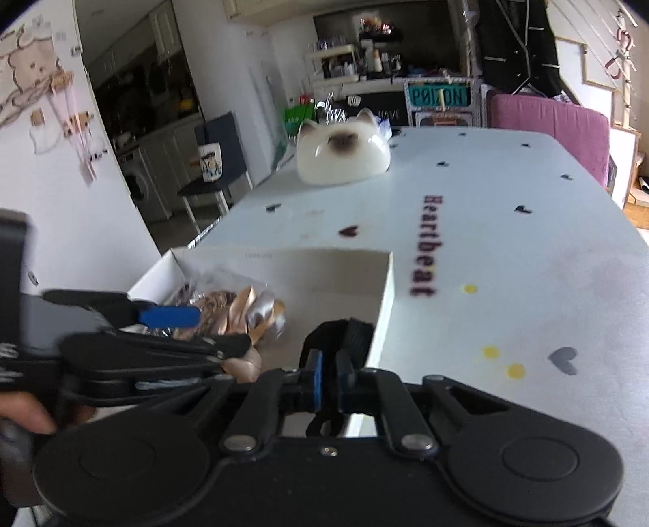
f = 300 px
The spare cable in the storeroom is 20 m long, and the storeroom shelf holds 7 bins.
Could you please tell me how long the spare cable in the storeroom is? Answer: 20 m
distance camera the point at (355,170) Answer: 0.49m from the camera.
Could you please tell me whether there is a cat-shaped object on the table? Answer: Yes, there is.
How far back from the lens is the point at (257,109)? Answer: Somewhere near 1.83m.
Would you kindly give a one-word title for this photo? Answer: Tabletop
Tell which is farther away: the pale table seen at (508,243) or the point at (183,63). Answer: The point at (183,63), I'd say.
Identify the one closer to the camera: the point at (561,164) or the point at (207,63). Answer: That would be the point at (561,164).
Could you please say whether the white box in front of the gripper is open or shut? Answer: The white box is open at the top.
